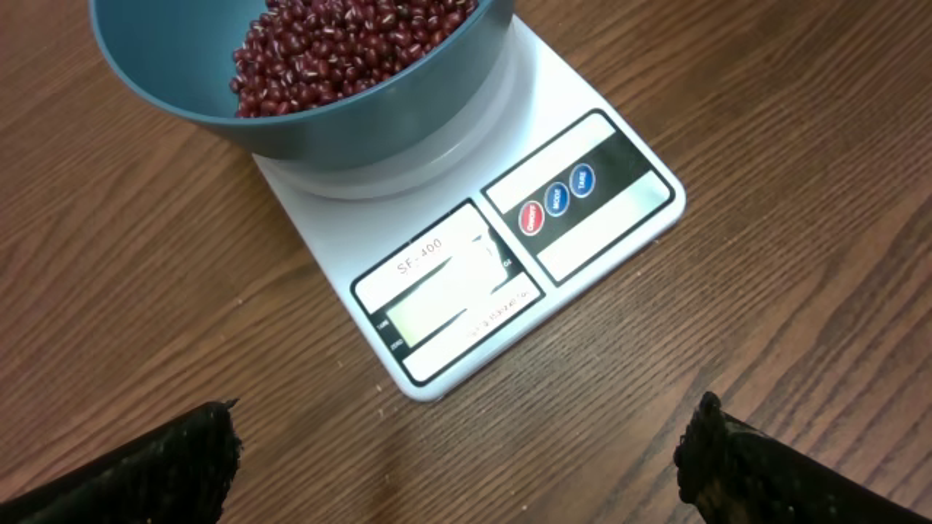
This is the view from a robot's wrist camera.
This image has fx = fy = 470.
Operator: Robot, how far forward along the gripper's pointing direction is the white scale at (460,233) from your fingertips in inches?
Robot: 4.9
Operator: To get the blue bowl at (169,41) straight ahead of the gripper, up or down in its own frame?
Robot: up
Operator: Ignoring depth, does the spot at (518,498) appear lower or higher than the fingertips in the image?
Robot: lower
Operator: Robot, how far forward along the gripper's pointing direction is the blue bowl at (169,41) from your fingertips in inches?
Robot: 5.8
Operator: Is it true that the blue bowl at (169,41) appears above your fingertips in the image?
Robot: yes
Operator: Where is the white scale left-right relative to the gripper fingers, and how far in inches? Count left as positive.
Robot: 0.1
